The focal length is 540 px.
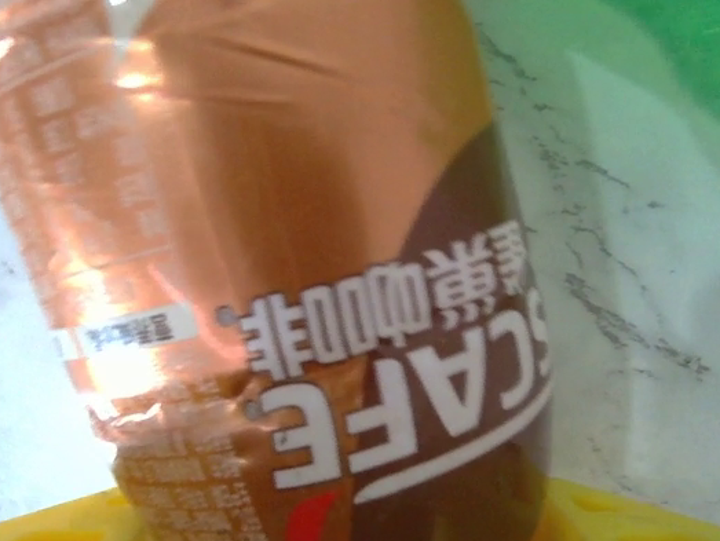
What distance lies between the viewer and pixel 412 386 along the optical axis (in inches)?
2.38

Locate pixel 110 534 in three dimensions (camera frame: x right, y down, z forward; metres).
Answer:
(-0.032, 0.034, 0.067)

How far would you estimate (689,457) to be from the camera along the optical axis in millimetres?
95

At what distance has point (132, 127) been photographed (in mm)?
57

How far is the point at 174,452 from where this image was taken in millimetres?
61

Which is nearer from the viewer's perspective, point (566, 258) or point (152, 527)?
point (152, 527)

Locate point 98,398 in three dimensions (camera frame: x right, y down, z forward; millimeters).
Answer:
(-31, 15, 64)

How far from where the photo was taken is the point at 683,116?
0.10m

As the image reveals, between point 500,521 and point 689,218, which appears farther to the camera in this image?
point 689,218

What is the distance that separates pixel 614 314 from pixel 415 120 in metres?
0.06

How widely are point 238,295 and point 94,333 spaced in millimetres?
19

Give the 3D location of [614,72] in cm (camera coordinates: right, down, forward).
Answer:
(4.5, -3.5, 9.6)

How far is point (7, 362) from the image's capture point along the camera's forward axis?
113 millimetres

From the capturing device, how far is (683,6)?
0.09m

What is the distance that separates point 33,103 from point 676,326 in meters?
0.10

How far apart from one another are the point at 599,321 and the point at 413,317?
0.05m

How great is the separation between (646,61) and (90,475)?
0.13 metres

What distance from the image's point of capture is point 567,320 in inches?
3.85

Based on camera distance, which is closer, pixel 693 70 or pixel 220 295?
pixel 220 295

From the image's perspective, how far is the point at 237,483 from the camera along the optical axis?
6.0 centimetres
